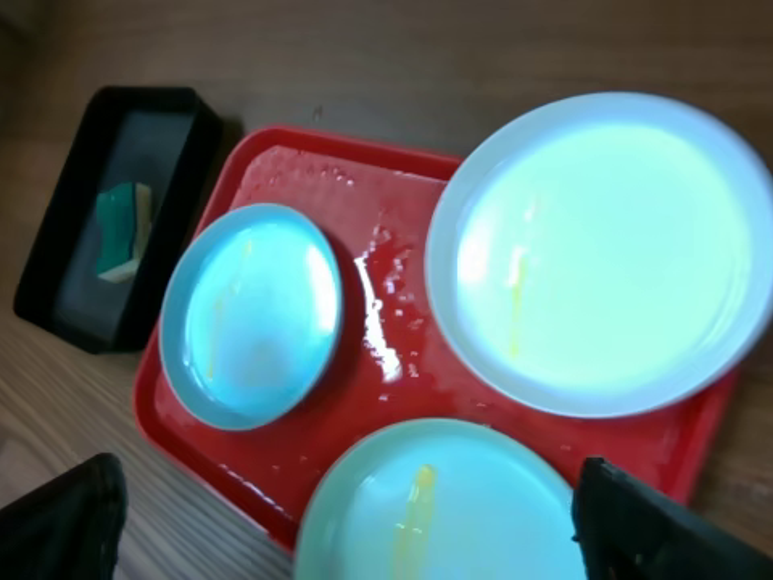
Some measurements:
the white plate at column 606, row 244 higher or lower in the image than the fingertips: Higher.
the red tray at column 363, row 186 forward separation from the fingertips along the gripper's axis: 34 cm.
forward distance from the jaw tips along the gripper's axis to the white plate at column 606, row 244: 23 cm.
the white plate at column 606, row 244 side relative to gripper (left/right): Right.
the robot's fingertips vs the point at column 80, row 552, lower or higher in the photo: Higher.
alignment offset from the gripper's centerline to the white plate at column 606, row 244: Right: 15 cm; down: 4 cm.
